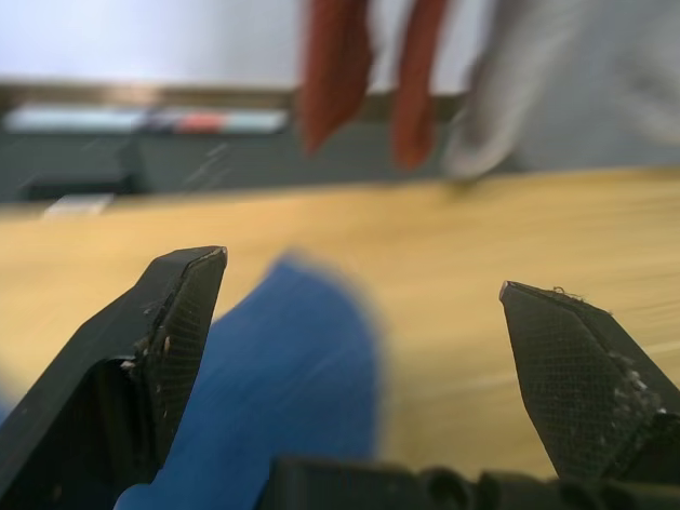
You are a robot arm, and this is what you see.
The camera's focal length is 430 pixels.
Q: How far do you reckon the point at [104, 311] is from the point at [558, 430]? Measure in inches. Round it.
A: 3in
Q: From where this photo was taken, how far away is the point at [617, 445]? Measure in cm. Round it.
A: 6cm
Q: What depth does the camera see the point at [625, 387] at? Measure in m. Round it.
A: 0.06m
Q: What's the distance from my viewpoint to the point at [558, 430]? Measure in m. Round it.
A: 0.08m
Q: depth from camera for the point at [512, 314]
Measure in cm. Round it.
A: 10cm
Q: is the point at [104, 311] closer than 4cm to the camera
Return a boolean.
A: false
